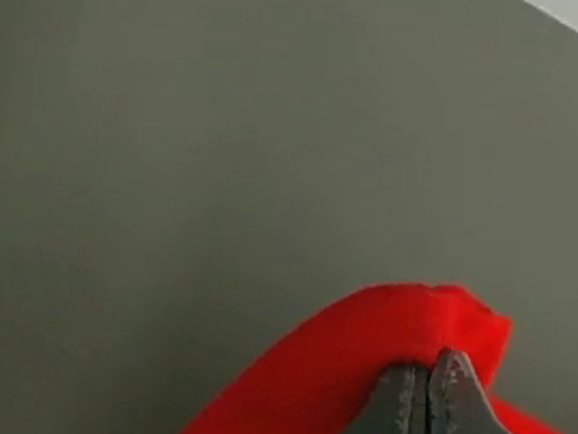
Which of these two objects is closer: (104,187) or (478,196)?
(104,187)

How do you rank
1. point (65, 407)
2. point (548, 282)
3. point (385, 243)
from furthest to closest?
point (548, 282) → point (385, 243) → point (65, 407)

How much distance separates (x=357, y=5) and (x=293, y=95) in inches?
2.86

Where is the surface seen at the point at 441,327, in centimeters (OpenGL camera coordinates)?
(2.9, -2.1, -15.5)

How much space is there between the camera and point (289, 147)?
43.3 centimetres

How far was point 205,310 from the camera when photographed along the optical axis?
395 mm

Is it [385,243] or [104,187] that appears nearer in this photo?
[104,187]

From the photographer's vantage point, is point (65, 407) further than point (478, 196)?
No

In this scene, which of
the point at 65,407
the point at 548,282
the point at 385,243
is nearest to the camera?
the point at 65,407

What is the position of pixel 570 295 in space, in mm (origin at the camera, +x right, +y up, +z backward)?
(184, -51, -528)

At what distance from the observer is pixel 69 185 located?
374 millimetres

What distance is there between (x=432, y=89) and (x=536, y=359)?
0.581 ft

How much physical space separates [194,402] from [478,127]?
24.2cm

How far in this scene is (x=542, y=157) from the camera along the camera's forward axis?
534mm

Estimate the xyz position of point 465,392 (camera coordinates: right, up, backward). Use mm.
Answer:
(25, -25, -117)

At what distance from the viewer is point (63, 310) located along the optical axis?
363 millimetres

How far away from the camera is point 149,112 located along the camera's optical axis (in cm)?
39.8

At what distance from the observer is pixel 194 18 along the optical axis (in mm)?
418

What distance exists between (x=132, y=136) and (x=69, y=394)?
11.6 cm

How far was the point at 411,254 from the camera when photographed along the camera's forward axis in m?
0.464

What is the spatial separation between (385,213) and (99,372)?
0.175 m

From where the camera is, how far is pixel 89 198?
0.377 meters

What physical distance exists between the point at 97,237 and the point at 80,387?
0.210 ft
